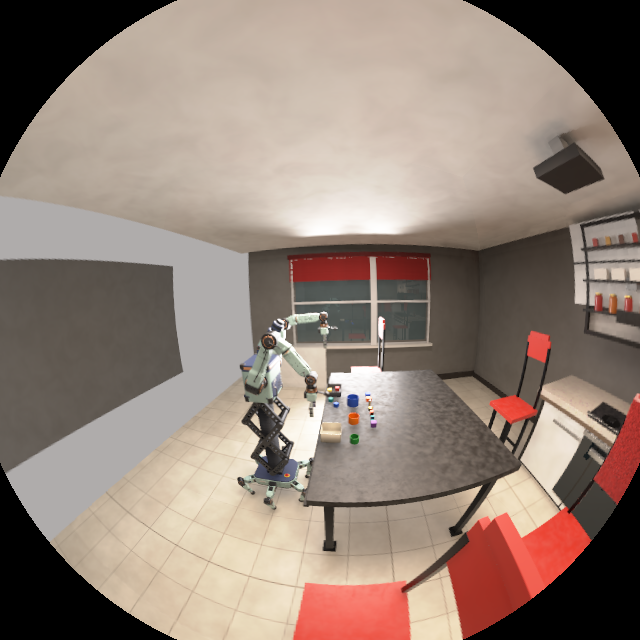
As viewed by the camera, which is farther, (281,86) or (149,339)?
(149,339)

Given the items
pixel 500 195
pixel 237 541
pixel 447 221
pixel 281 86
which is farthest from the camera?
pixel 447 221

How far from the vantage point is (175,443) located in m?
2.007

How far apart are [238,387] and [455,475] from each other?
13.275 feet

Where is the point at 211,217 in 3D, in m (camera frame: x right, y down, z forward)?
(-1.176, -1.111, 1.894)

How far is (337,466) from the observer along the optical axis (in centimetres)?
96.5

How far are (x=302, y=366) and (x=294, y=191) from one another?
1427 mm

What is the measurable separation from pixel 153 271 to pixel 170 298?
0.845 metres

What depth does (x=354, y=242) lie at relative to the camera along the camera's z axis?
3582mm

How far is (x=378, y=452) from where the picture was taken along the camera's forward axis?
1.049 meters

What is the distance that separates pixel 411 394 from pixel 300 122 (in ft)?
7.091

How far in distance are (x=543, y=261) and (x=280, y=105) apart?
11.392 feet

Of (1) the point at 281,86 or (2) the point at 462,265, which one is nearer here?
(1) the point at 281,86

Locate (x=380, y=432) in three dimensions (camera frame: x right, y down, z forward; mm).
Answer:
(408, 758, 1245)

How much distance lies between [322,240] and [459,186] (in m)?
2.463

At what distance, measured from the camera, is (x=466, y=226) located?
215.2 cm

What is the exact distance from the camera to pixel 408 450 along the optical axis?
1.022m

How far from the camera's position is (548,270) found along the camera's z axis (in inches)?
62.71

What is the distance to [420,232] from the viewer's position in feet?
8.944

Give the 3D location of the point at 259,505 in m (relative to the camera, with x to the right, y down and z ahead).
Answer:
(-0.550, 1.685, 1.339)

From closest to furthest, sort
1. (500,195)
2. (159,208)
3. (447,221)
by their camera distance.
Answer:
1. (500,195)
2. (159,208)
3. (447,221)

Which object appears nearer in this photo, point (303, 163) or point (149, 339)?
point (303, 163)

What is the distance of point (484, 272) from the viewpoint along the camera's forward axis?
3.273 metres
